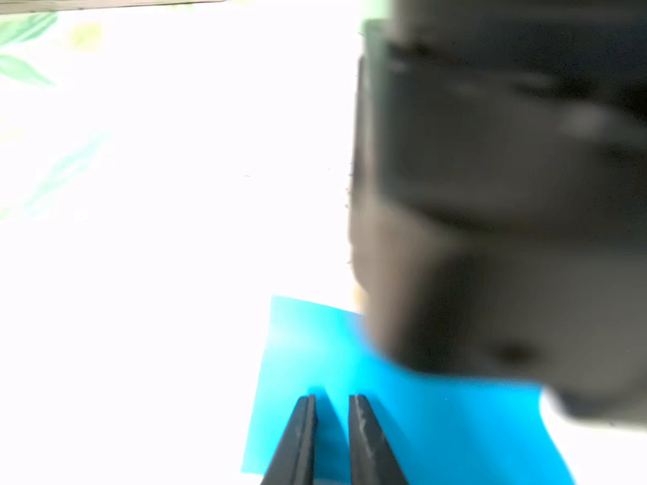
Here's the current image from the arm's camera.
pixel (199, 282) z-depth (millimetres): 116
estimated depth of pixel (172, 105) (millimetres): 166
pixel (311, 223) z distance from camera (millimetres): 141
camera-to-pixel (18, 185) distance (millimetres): 124
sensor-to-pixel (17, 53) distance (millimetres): 164
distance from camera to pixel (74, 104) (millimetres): 153
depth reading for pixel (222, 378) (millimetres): 99
